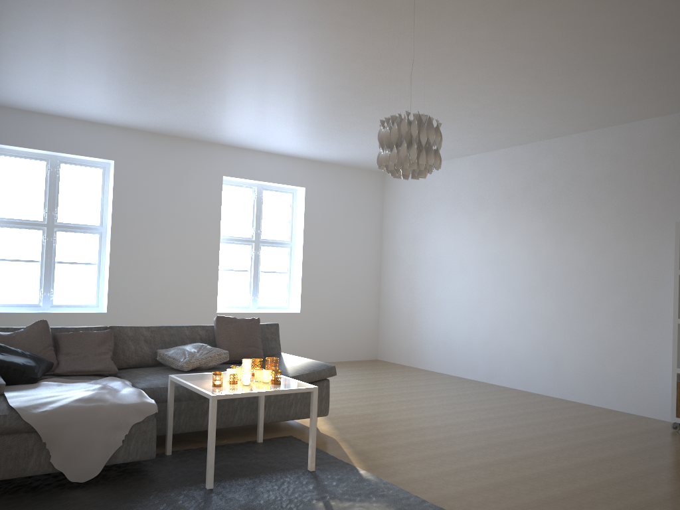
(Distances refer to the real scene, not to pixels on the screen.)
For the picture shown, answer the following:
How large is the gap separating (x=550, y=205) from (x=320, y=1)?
3907 mm

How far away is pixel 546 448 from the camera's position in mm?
4232

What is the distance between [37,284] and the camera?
6428 millimetres

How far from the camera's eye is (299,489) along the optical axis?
126 inches

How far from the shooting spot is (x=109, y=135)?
6611mm

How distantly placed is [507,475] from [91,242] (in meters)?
5.22

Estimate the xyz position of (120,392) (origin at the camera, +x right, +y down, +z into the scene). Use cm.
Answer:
(-130, 76, 348)

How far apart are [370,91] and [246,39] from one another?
1.35m

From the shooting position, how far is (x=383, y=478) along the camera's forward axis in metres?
3.45

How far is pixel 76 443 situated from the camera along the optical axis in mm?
3077

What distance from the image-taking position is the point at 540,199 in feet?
21.4

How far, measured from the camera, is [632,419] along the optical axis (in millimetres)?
5319

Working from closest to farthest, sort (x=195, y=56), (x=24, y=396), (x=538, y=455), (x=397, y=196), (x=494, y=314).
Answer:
1. (x=24, y=396)
2. (x=538, y=455)
3. (x=195, y=56)
4. (x=494, y=314)
5. (x=397, y=196)

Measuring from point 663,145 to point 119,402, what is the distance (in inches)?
201

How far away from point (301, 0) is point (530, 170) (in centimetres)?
400

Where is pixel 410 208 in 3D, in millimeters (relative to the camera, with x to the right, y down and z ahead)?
(991, -784, 8327)

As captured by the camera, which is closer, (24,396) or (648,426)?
(24,396)

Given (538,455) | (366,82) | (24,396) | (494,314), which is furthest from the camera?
(494,314)

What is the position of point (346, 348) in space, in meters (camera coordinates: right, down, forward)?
(0.09, 1.21, 8.44)

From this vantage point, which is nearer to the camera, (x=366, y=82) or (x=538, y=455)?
(x=538, y=455)

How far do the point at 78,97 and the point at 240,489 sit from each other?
4180 millimetres

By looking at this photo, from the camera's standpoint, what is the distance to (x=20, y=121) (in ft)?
20.0

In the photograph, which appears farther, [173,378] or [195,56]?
[195,56]
